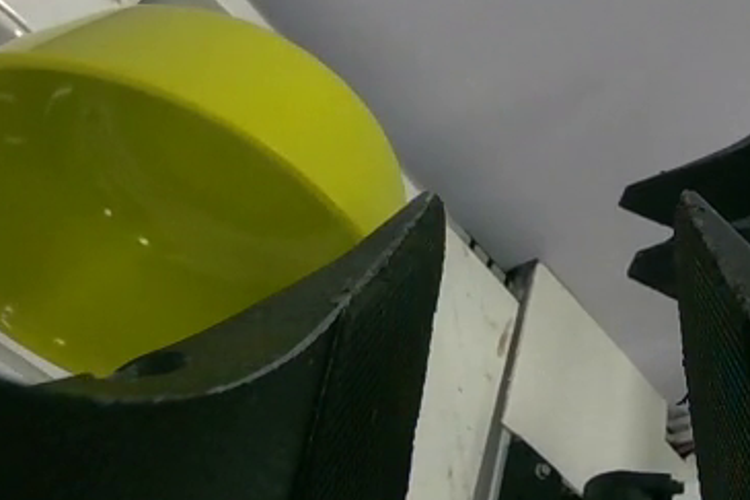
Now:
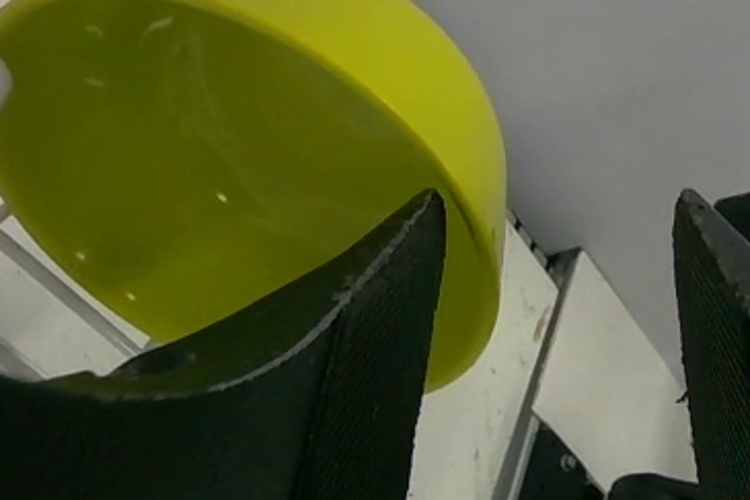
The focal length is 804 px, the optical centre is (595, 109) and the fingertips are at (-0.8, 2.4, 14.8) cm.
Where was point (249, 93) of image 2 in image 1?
[166, 143]
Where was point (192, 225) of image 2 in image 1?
[115, 270]
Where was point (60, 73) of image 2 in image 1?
out of view
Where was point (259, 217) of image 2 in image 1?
[182, 257]
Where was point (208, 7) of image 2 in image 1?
[101, 75]
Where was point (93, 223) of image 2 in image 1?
[16, 278]
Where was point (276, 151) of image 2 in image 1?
[198, 193]
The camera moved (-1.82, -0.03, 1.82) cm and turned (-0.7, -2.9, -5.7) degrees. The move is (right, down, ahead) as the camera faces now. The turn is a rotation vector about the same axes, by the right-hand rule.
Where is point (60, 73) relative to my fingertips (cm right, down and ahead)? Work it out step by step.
In image 1: out of view, so can't triangulate
Depth by eye: about 16.2 cm
Right of the camera = (x - centre x) * depth / focal length = (60 - 595) * 16.2 / 804 = -10.8 cm
Down from the camera = (y - centre y) * depth / focal length = (73 - 109) * 16.2 / 804 = -0.7 cm
Offset = (right, down, depth) - fingertips = (-10.8, -0.7, 16.2) - (-0.8, 2.4, 14.8) = (-10.0, -3.1, 1.4) cm
Between the fingers? no
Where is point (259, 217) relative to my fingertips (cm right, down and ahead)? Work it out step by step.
In image 1: (182, 257)
Lens distortion: small
Without the rotation = (182, 257) rotated by (0.7, 2.9, 5.7) degrees = (221, 205)
Parallax in x = 221 - 259 = -38 px
Pixels from centre = 221 - 595 = -374 px
Depth = (focal length * move right - pixels from centre * move ahead) / parallax = (804 * (-1.82) - (-374) * 1.82) / (-38) = (-1463.28 - (-680.68)) / (-38) = -782.6 / (-38) = 20.6 cm
Right of the camera = (x - centre x) * depth / focal length = (259 - 595) * 20.6 / 804 = -8.6 cm
Down from the camera = (y - centre y) * depth / focal length = (217 - 109) * 20.6 / 804 = 2.8 cm
Offset = (right, down, depth) - fingertips = (-8.6, 2.8, 20.6) - (-0.8, 2.4, 14.8) = (-7.8, 0.4, 5.8) cm
Between the fingers? no
